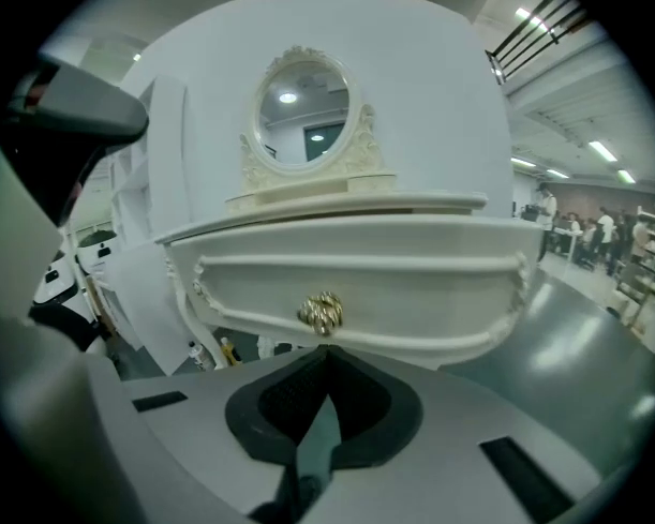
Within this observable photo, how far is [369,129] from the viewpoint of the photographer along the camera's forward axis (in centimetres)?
54.4

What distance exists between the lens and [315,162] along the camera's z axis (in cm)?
62.2

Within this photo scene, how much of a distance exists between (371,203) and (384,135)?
0.547m

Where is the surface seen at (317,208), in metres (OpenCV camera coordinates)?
(-0.018, -0.099, 0.290)

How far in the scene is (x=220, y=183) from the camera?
76.2 centimetres

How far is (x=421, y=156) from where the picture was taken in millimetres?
555

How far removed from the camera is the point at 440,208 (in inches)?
9.78

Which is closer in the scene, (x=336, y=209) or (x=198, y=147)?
(x=336, y=209)

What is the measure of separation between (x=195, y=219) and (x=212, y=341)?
30.38 inches

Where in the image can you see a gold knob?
(321, 312)

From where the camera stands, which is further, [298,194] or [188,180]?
[188,180]

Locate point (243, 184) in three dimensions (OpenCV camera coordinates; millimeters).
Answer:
(-410, -381, 705)

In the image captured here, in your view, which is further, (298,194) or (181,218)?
(181,218)

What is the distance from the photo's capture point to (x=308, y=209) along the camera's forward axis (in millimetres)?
296

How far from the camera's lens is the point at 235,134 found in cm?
65.7

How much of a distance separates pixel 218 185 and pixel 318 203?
2.749 feet

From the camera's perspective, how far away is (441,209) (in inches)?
9.82

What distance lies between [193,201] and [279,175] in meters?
0.661
